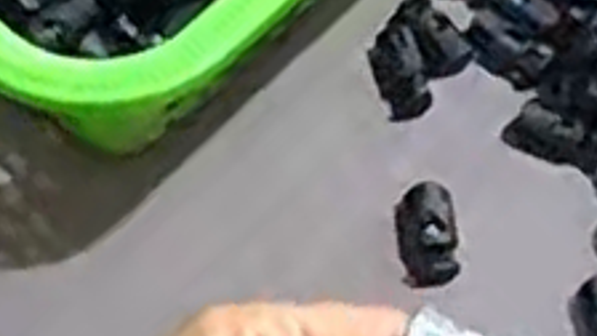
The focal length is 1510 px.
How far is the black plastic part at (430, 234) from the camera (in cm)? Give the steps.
Edges: (419, 182), (435, 288)
True span ≈ 3.0 cm
Apparent span = √((435 - 419)² + (288 - 182)²) = 107 px
Depth = focal length × true span / apparent span = 1510 × 3.0 / 107 = 42.3 cm
